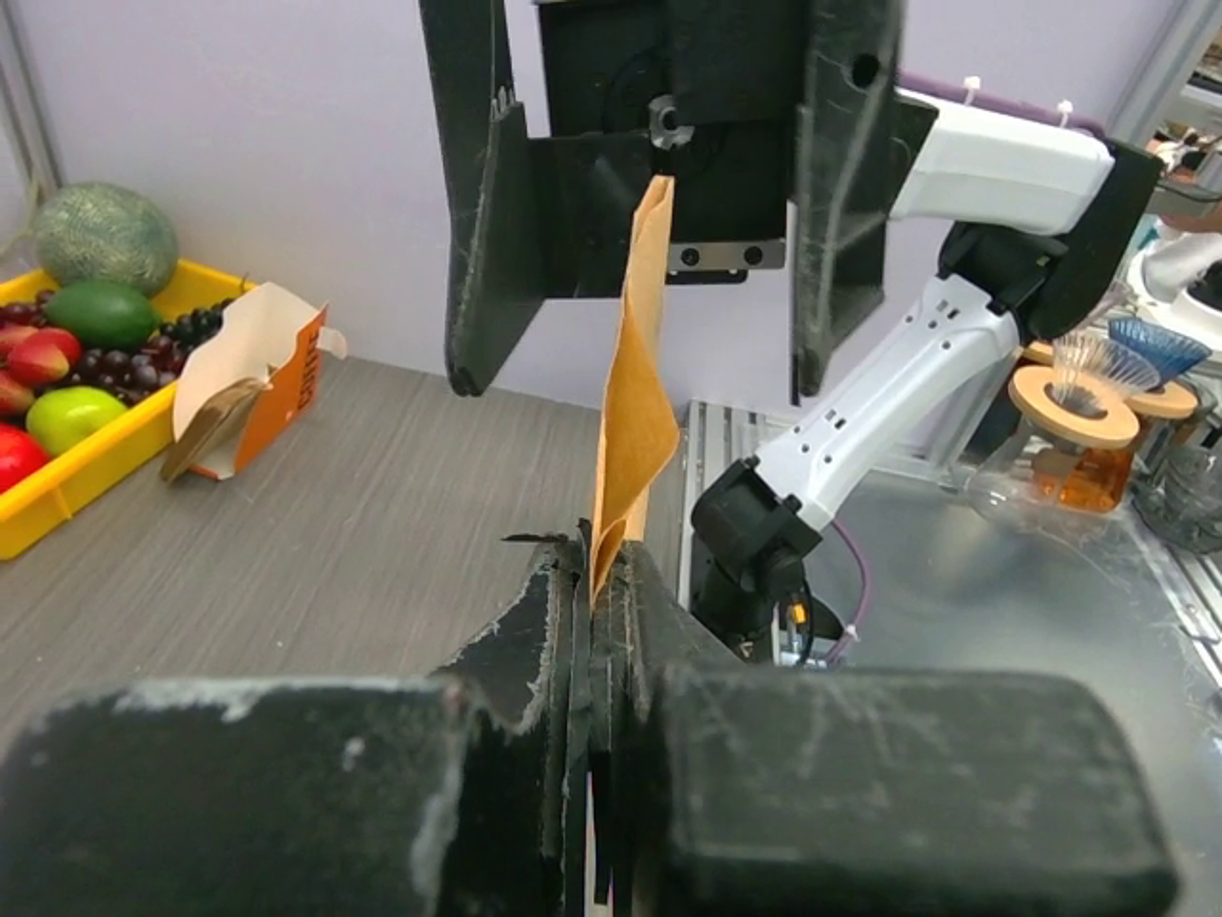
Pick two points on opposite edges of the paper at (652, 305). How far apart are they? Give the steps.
Real size ≈ 7.2 cm
Edges: (629, 539), (665, 176)
Size in pixels = √((665 − 629)² + (539 − 176)²) = 365 px
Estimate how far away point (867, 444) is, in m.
0.516
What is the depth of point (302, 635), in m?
0.554
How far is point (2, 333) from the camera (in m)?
0.638
